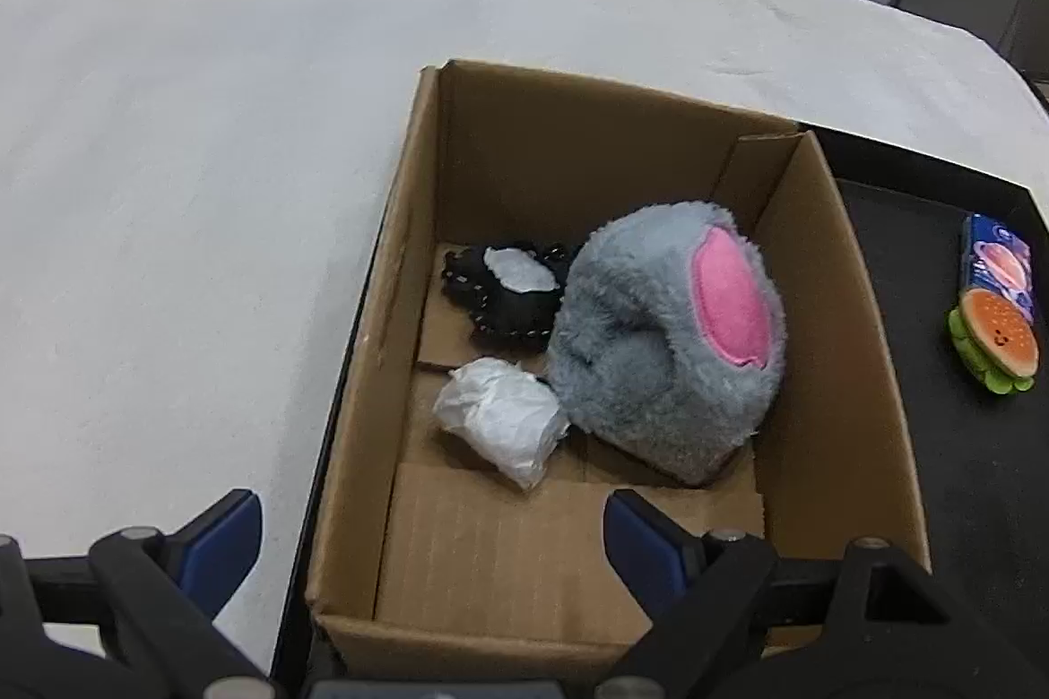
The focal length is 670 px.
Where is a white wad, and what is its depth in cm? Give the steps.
Location: (501, 421)
Endpoints: (449, 374), (553, 451)
Span in pixels = sqrt((553 - 449)**2 + (451 - 374)**2) = 129 px
Real span ~ 4.0 cm
Depth = focal length * real span / span in pixels = 670 * 4.0 / 129 = 20.8 cm
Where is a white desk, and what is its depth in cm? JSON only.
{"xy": [84, 193], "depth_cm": 32.8}
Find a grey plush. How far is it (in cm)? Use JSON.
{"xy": [667, 354], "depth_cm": 18.4}
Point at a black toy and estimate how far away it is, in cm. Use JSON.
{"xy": [506, 300], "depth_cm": 23.6}
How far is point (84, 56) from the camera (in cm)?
42.4
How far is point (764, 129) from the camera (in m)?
0.209
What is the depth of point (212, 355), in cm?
26.2
